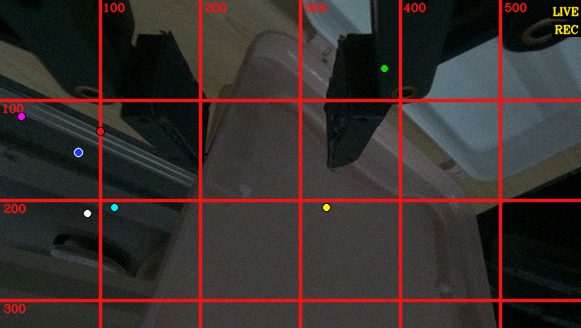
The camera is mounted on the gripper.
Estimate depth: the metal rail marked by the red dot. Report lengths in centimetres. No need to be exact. approx. 107 cm
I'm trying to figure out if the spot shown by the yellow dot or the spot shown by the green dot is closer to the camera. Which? the spot shown by the green dot
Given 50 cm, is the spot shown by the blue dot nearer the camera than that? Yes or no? no
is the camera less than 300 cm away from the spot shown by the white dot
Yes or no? yes
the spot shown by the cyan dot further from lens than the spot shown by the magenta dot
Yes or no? yes
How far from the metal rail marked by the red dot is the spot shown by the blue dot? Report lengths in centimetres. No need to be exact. approx. 15 cm
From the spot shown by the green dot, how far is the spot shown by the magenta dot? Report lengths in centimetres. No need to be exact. approx. 134 cm
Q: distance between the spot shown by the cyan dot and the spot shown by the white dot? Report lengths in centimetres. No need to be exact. approx. 15 cm
